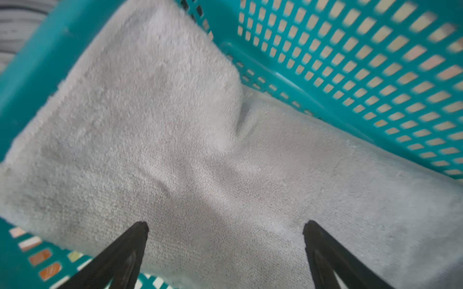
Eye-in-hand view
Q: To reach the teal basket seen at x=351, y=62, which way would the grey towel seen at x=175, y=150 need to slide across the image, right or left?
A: Right.
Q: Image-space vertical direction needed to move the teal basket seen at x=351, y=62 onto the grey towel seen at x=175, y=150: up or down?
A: Down.
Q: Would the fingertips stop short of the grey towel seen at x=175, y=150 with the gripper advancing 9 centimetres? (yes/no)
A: No.
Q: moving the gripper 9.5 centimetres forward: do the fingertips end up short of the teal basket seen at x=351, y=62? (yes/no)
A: No.
